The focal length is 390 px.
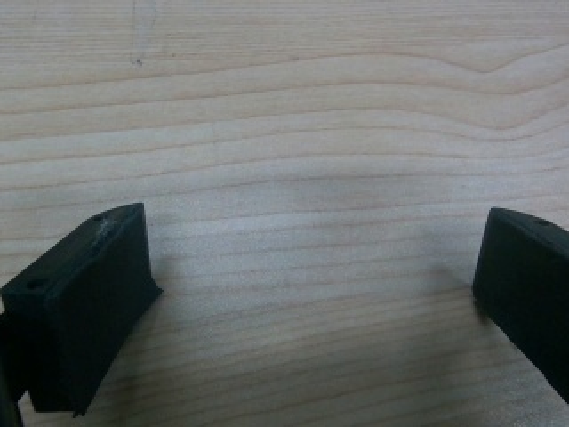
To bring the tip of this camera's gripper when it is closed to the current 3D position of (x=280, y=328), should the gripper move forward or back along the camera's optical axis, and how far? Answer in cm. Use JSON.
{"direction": "back", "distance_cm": 1.9}

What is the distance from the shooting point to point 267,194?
11.1 centimetres

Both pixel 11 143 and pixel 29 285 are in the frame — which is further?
pixel 11 143

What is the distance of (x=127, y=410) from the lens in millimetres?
86

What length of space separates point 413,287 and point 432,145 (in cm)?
4.7

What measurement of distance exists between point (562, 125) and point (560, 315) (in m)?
0.09

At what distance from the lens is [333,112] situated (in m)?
0.12

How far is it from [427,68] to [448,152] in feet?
0.12

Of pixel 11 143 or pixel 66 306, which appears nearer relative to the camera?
pixel 66 306

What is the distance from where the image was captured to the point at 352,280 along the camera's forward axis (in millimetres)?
101

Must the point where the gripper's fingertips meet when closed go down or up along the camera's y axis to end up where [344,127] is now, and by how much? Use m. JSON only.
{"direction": "up", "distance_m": 0.035}

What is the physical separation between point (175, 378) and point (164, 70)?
0.10 meters

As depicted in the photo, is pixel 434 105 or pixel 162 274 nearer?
pixel 162 274

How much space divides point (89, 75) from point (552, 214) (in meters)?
0.15

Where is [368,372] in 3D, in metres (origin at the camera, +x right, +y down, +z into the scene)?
(0.020, 0.037, 0.091)

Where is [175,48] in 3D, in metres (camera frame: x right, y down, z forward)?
(-0.039, -0.059, 0.137)

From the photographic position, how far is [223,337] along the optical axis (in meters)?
0.09

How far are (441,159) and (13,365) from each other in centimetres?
11.5

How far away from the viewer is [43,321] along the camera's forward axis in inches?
2.28

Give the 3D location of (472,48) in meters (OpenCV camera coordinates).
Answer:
(0.068, -0.059, 0.140)

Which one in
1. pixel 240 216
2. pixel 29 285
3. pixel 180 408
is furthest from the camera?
pixel 240 216

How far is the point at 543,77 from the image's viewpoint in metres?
0.13

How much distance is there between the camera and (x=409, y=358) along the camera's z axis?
0.09m

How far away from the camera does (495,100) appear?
12.9 cm

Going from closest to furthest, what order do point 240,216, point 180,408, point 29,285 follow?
point 29,285
point 180,408
point 240,216

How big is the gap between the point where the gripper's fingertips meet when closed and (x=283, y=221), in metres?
0.01

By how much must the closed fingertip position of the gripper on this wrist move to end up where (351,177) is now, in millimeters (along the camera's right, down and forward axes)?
(12, -18, 1)
